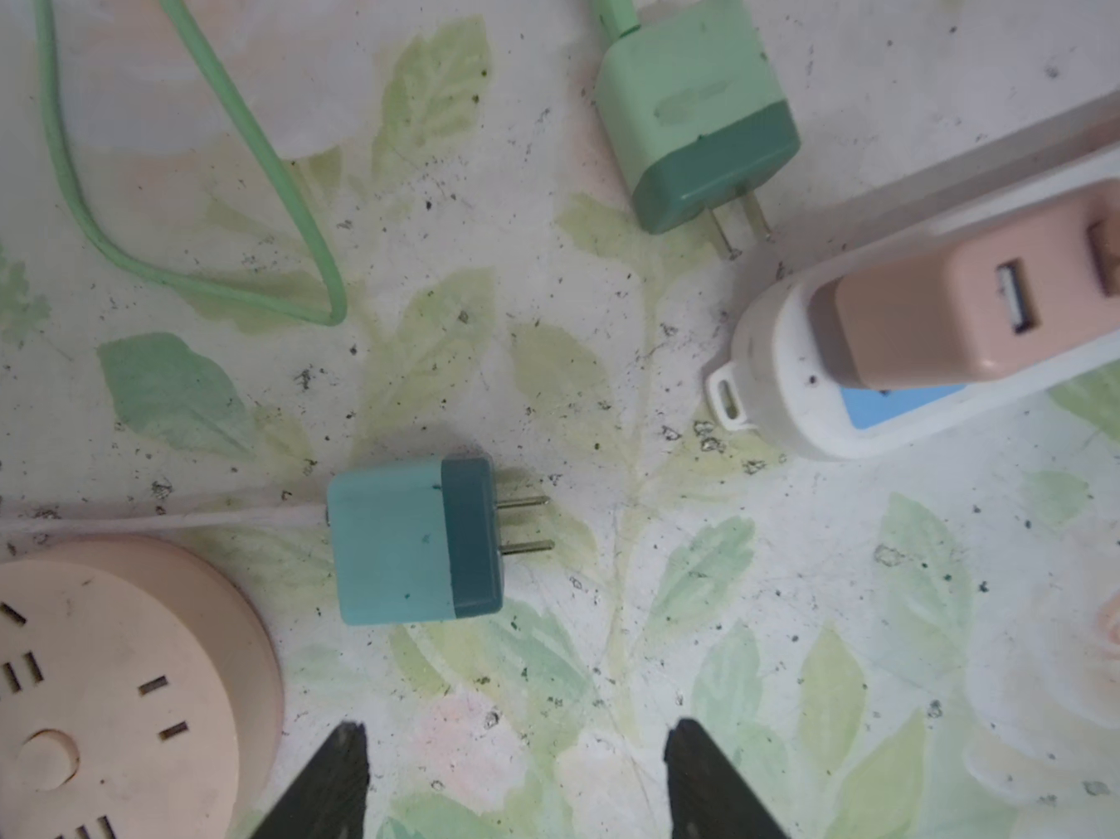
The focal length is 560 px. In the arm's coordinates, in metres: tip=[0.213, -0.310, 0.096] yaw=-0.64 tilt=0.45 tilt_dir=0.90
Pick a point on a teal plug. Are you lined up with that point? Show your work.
Teal plug: at (416, 541)
Going straight down, the gripper lands at: (509, 607)
Gap right in the image: about -0.024 m
Gap up in the image: about 0.024 m
Image right, in the arm's axes = (cos(yaw), sin(yaw)) = (cos(-0.64), sin(-0.64)) = (0.802, -0.597)
Image up, in the arm's axes = (-sin(yaw), cos(yaw)) = (0.597, 0.802)
Move = gap right * image right + gap up * image up = -0.024 * (0.802, -0.597) + 0.024 * (0.597, 0.802) = (-0.005, 0.034) m
Goal = tip + move = (0.213, -0.310) + (-0.005, 0.034) = (0.208, -0.276) m
Distance to move = sqrt((-0.005)^2 + 0.034^2) = 0.034 m
Lined up (within 0.02 m)? 0.034 >= 0.02, so no
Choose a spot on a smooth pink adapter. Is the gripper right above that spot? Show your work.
Smooth pink adapter: at (967, 305)
Going straight down, the gripper lands at: (509, 607)
Gap right in the image: about 0.083 m
Gap up in the image: about 0.073 m
Image right, in the arm's axes = (cos(yaw), sin(yaw)) = (cos(-0.64), sin(-0.64)) = (0.802, -0.597)
Image up, in the arm's axes = (-sin(yaw), cos(yaw)) = (0.597, 0.802)
Move = gap right * image right + gap up * image up = 0.083 * (0.802, -0.597) + 0.073 * (0.597, 0.802) = (0.110, 0.009) m
Goal = tip + move = (0.213, -0.310) + (0.110, 0.009) = (0.323, -0.301) m
Distance to move = sqrt(0.110^2 + 0.009^2) = 0.110 m
Lined up (within 0.02 m)? 0.110 >= 0.02, so no
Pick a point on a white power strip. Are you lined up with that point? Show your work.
White power strip: at (791, 392)
Going straight down, the gripper lands at: (509, 607)
Gap right in the image: about 0.075 m
Gap up in the image: about 0.062 m
Image right, in the arm's axes = (cos(yaw), sin(yaw)) = (cos(-0.64), sin(-0.64)) = (0.802, -0.597)
Image up, in the arm's axes = (-sin(yaw), cos(yaw)) = (0.597, 0.802)
Move = gap right * image right + gap up * image up = 0.075 * (0.802, -0.597) + 0.062 * (0.597, 0.802) = (0.097, 0.005) m
Goal = tip + move = (0.213, -0.310) + (0.097, 0.005) = (0.310, -0.305) m
Distance to move = sqrt(0.097^2 + 0.005^2) = 0.097 m
Lined up (within 0.02 m)? 0.097 >= 0.02, so no
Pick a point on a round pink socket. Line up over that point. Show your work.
Round pink socket: at (71, 736)
Going straight down, the gripper lands at: (509, 607)
Gap right in the image: about -0.116 m
Gap up in the image: about -0.024 m
Image right, in the arm's axes = (cos(yaw), sin(yaw)) = (cos(-0.64), sin(-0.64)) = (0.802, -0.597)
Image up, in the arm's axes = (-sin(yaw), cos(yaw)) = (0.597, 0.802)
Move = gap right * image right + gap up * image up = -0.116 * (0.802, -0.597) + (-0.024) * (0.597, 0.802) = (-0.107, 0.050) m
Goal = tip + move = (0.213, -0.310) + (-0.107, 0.050) = (0.106, -0.260) m
Distance to move = sqrt((-0.107)^2 + 0.050^2) = 0.118 m
Lined up already (within 0.02 m)? 0.118 >= 0.02, so no
